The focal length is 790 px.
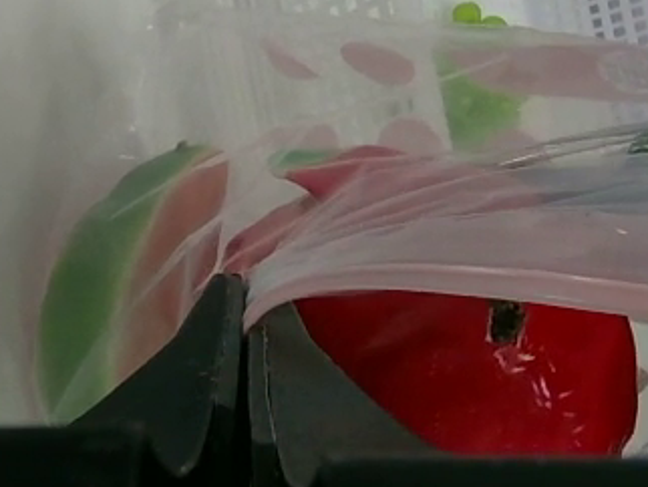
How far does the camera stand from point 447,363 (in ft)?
0.47

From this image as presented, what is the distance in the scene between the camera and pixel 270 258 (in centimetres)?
14.1

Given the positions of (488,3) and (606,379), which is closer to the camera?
(606,379)

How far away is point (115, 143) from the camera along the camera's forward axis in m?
0.32

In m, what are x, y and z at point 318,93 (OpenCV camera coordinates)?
(-0.003, -0.072, 0.378)

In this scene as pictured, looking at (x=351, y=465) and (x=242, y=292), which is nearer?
(x=351, y=465)

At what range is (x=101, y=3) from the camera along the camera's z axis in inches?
12.62

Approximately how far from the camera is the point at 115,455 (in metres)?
0.04

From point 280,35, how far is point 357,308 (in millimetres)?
267

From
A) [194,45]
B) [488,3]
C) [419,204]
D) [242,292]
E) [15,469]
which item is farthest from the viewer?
[488,3]

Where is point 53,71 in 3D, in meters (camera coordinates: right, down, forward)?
(-0.108, -0.068, 0.300)

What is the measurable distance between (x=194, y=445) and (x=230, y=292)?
60 millimetres

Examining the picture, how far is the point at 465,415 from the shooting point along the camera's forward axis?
0.14 m

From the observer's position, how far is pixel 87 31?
12.36 inches

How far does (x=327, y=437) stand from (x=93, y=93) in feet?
0.87

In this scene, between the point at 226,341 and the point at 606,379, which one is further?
the point at 606,379

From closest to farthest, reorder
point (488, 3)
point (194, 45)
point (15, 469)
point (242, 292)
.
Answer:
point (15, 469), point (242, 292), point (194, 45), point (488, 3)

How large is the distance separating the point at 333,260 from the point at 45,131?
197 millimetres

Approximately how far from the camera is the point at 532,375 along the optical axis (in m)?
0.15

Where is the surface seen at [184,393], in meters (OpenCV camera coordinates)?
(-0.016, 0.017, 0.089)

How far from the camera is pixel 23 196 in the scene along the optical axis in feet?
0.94

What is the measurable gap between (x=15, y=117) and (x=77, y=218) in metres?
0.04

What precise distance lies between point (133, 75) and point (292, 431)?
278mm
